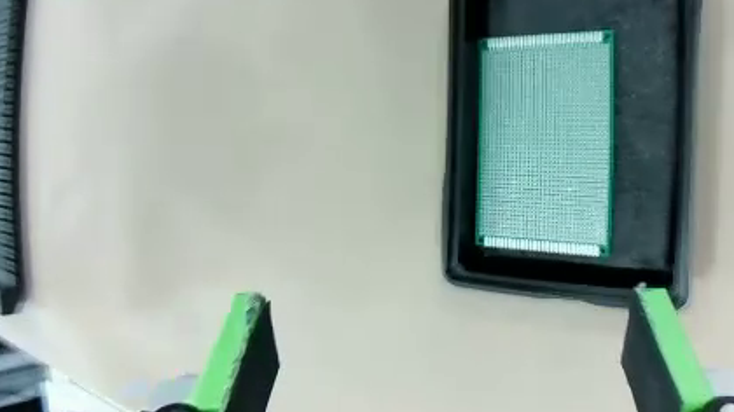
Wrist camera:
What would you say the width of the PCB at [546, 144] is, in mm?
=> About 77 mm
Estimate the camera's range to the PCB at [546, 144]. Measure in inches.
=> About 13.5 in
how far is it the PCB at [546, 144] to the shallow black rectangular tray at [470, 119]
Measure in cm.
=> About 4.5 cm
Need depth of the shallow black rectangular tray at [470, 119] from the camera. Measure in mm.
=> About 355 mm
